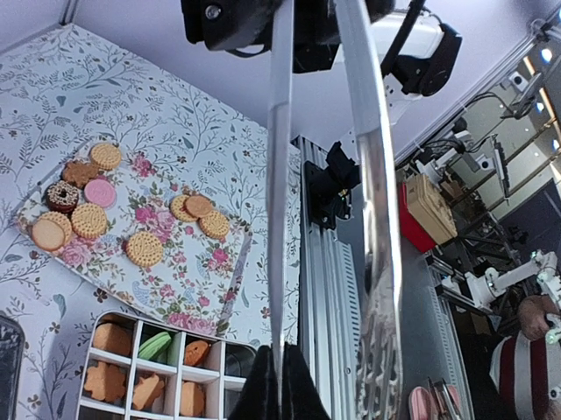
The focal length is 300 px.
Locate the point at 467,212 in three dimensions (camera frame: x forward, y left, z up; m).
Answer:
(4.385, -3.219, -0.107)

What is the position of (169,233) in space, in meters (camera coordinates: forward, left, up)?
(0.392, 0.149, -0.038)

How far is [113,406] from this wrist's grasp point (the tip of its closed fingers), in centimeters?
21.4

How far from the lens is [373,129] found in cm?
6.9

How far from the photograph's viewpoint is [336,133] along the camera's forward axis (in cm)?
84.0

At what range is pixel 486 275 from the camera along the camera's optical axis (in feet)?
2.974

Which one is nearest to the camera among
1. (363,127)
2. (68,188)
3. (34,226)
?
(363,127)

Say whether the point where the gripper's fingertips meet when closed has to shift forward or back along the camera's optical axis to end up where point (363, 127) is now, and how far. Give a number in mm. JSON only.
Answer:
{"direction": "back", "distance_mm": 22}

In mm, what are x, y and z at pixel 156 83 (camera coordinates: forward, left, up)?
(583, 267, 269)

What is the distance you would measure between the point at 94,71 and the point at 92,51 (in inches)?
3.46

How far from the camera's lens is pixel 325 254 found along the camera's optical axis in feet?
1.881

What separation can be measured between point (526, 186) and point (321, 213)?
15.666 feet

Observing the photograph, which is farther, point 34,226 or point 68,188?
point 68,188

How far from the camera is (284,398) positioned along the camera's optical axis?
0.215ft

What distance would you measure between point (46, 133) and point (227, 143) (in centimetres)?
35.3

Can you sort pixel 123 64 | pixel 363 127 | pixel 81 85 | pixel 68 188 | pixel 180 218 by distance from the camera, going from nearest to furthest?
1. pixel 363 127
2. pixel 68 188
3. pixel 180 218
4. pixel 81 85
5. pixel 123 64

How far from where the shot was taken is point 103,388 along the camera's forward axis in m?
0.214

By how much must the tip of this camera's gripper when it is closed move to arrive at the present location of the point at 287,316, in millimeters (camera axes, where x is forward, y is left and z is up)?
(335, -13, -115)

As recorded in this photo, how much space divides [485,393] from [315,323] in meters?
0.709

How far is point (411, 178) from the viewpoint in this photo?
0.922 metres

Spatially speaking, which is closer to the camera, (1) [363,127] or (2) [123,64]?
(1) [363,127]

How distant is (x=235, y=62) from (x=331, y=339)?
62.2 cm

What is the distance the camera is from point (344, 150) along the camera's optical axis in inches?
22.82

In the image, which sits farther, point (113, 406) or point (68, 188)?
point (68, 188)

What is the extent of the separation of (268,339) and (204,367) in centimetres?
11.8

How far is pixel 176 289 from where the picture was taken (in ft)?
1.145

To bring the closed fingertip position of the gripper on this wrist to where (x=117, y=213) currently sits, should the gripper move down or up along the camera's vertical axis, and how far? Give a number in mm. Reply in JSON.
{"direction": "up", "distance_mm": 42}
